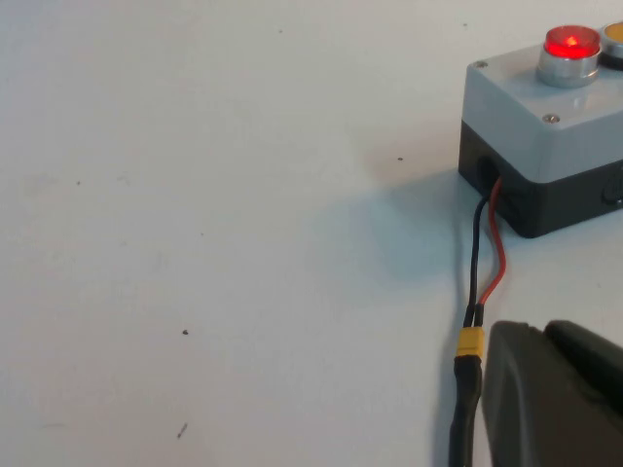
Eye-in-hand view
the yellow connector located at (470, 341) z distance from camera: 26.8 centimetres
camera proximity the point at (217, 172) vs the point at (462, 423): the point at (462, 423)
range to the point at (45, 215): 40.6 centimetres
the yellow connector located at (470, 341) ↔ the point at (192, 53) distance: 40.6 centimetres
measured distance the point at (45, 215) to the point at (319, 98): 21.3 centimetres
the point at (487, 140) depth from viewpoint: 32.0 centimetres
more distant: the point at (319, 98) or the point at (192, 53): the point at (192, 53)
sensor-to-point at (252, 199) distance: 37.5 centimetres
